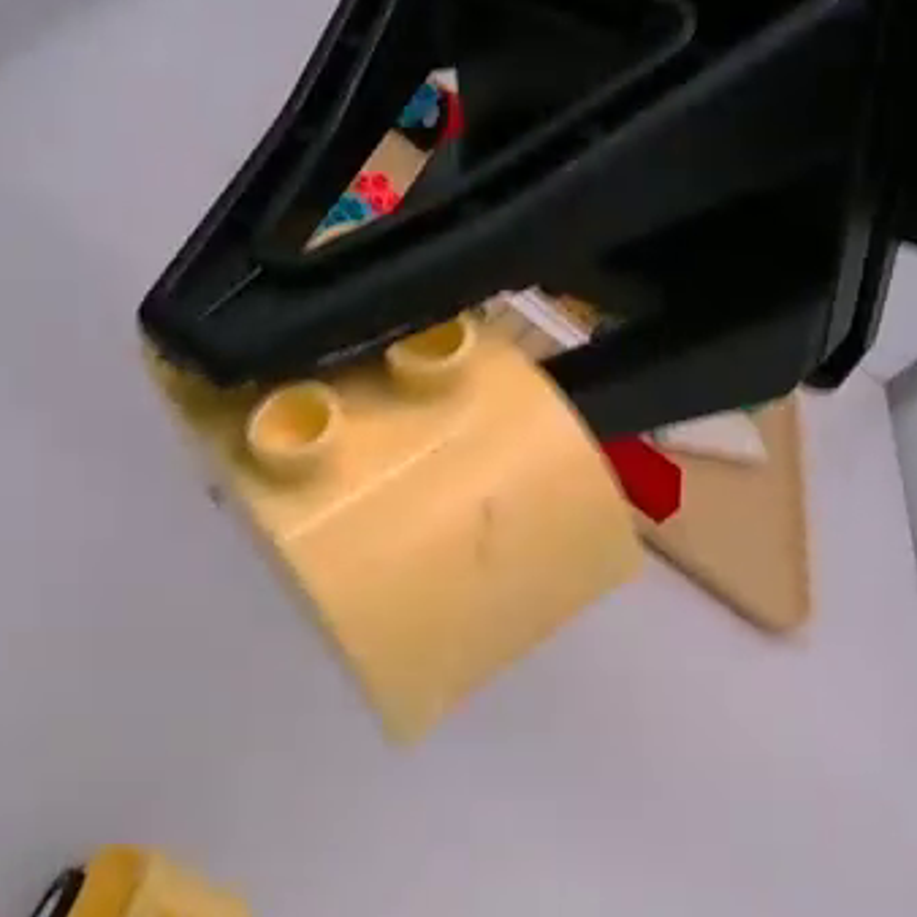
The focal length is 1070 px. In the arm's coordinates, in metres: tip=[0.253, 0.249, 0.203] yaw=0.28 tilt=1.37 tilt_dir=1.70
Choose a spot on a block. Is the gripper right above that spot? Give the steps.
Block: at (459, 527)
Spot straight below the gripper: (434, 757)
Error right in the picture ≈ -0.007 m (measured parallel to the ground, though from here the point appears right of the landing spot)
Error up in the picture ≈ 0.015 m
Picture right, in the arm's axes = (cos(yaw), sin(yaw)) = (cos(0.28), sin(0.28)) = (0.961, 0.276)
Picture up, in the arm's axes = (-sin(yaw), cos(yaw)) = (-0.276, 0.961)
Move = error right · picture right + error up · picture up = -0.007 · (0.961, 0.276) + 0.015 · (-0.276, 0.961) = (-0.011, 0.012) m
New position = tip + move = (0.253, 0.249) + (-0.011, 0.012) = (0.242, 0.261) m
Distance to move = √((-0.011)² + 0.012²) = 0.016 m
Lined up (within 0.02 m)? 0.016 < 0.02, so yes
